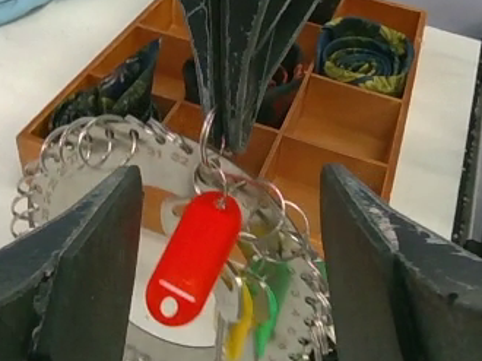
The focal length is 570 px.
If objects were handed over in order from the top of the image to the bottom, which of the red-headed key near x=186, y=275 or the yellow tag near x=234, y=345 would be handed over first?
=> the red-headed key
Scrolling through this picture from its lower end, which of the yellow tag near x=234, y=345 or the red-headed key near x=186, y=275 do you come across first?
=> the yellow tag
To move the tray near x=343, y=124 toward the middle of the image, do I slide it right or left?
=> left
